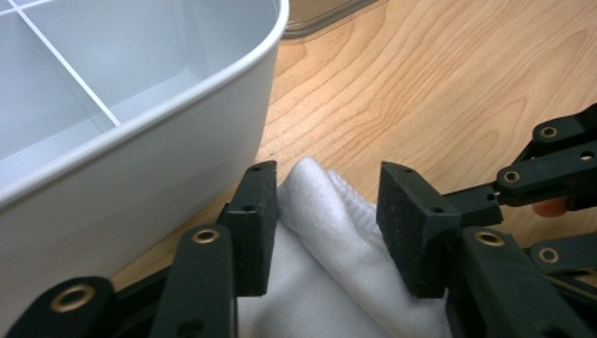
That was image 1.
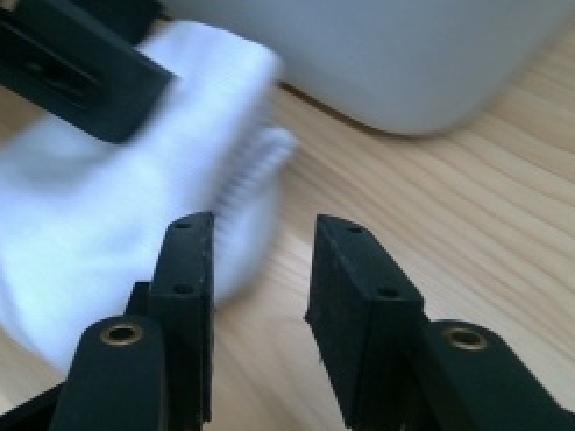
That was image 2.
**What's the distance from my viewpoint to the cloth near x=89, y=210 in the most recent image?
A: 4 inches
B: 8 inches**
A

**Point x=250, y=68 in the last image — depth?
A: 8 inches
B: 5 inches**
B

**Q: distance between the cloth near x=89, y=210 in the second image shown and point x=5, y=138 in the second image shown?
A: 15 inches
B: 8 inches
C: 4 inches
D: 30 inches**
C

